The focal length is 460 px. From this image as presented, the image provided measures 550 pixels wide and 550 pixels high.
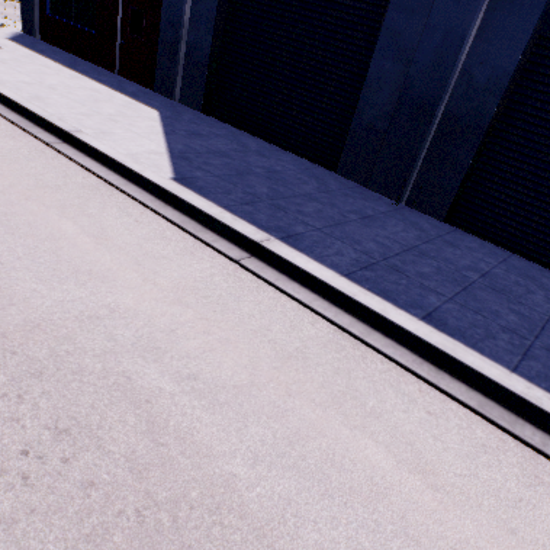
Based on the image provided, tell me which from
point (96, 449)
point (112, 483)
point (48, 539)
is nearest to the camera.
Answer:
point (48, 539)

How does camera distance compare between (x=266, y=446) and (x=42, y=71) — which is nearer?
(x=266, y=446)

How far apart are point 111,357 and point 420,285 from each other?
15.5 ft

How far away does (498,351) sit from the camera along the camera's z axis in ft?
19.2

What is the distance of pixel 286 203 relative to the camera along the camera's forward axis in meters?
8.94

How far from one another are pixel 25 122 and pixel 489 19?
9.34 m

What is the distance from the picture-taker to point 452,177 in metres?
10.5

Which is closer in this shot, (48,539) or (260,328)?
(48,539)

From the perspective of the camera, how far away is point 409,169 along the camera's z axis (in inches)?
425

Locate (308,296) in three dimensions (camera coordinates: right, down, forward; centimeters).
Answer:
(45, 34, 631)

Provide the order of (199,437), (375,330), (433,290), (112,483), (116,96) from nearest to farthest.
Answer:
(112,483) < (199,437) < (375,330) < (433,290) < (116,96)

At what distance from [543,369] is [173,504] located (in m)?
4.88

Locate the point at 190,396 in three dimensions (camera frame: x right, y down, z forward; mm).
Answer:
(-774, 1142, 4148)

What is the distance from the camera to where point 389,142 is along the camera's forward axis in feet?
36.0

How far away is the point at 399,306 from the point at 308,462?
3.08m

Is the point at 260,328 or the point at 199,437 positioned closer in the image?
the point at 199,437

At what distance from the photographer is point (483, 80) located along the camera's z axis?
9797mm

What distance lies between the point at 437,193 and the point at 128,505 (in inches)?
378

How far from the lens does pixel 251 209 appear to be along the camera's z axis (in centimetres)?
819

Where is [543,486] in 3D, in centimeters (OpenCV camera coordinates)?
(257, 205, 424)

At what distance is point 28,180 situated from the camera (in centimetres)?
756

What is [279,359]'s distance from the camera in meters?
5.00

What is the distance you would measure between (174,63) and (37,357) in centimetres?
1255
